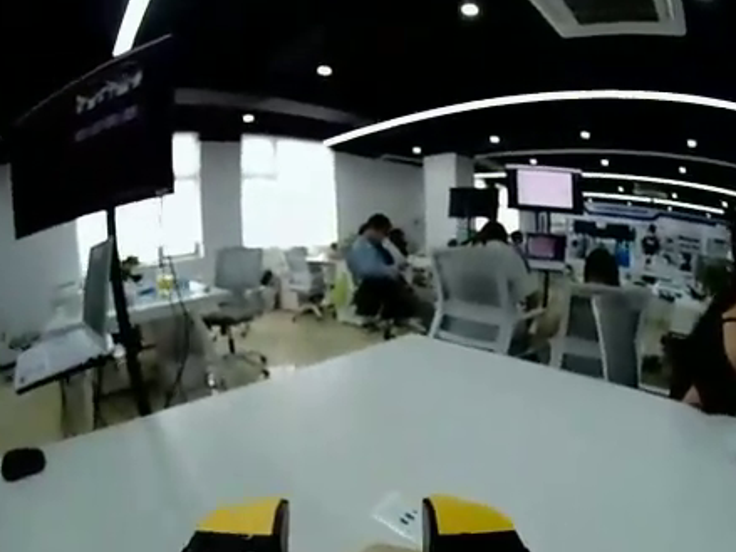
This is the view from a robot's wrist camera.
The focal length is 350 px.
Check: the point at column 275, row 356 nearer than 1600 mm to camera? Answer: No
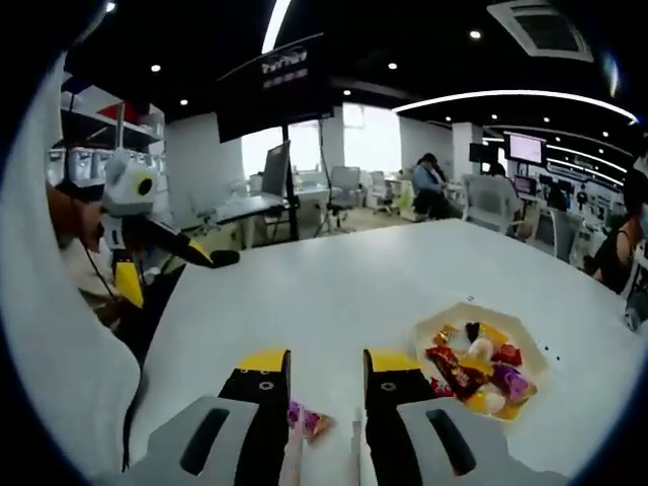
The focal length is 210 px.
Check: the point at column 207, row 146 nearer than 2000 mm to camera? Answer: No
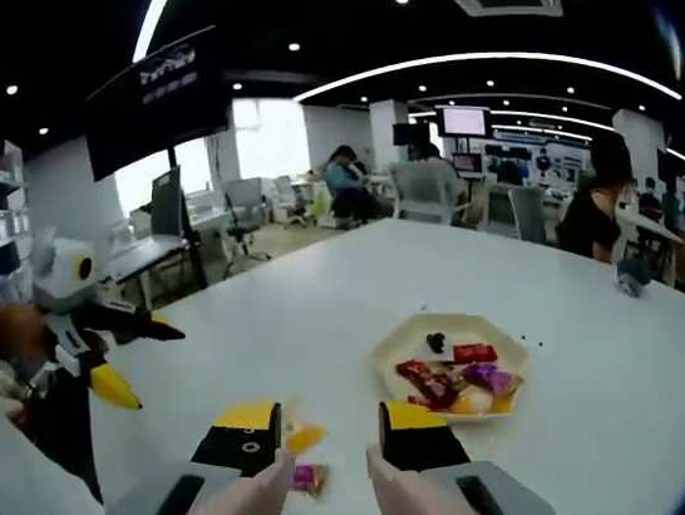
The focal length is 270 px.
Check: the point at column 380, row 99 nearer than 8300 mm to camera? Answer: Yes
